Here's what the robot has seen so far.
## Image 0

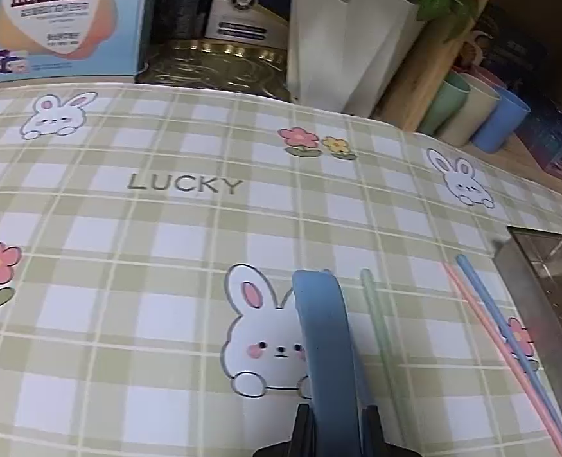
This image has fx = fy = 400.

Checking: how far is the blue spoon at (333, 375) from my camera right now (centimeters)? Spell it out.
twelve centimetres
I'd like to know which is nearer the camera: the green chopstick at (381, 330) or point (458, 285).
the green chopstick at (381, 330)
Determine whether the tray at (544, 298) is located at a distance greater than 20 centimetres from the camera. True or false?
true
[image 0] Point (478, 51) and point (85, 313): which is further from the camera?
point (478, 51)
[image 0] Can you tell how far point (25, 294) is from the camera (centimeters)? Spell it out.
twenty-two centimetres
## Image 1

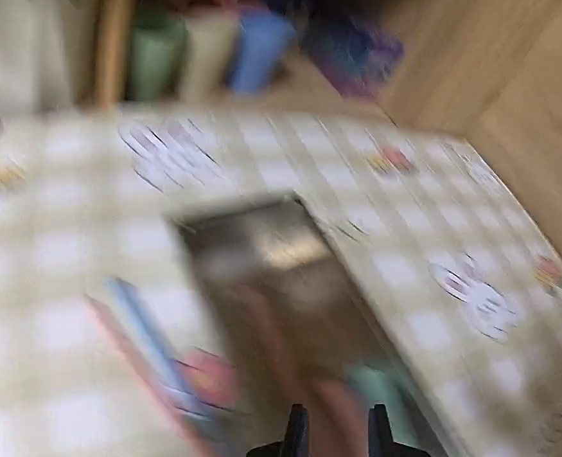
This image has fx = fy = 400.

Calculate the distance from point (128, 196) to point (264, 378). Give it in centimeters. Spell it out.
eighteen centimetres
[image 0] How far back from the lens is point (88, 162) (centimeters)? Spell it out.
thirty-one centimetres
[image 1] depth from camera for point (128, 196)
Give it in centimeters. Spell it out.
thirty centimetres
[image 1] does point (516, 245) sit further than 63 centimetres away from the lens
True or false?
false
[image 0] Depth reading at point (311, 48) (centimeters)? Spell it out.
forty-three centimetres
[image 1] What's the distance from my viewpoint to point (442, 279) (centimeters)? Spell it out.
thirty-four centimetres
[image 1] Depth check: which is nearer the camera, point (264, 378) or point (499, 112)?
point (264, 378)
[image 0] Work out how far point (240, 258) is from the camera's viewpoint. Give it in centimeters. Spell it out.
twenty-seven centimetres
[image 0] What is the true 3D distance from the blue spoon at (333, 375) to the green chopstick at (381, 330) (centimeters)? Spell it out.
fifteen centimetres
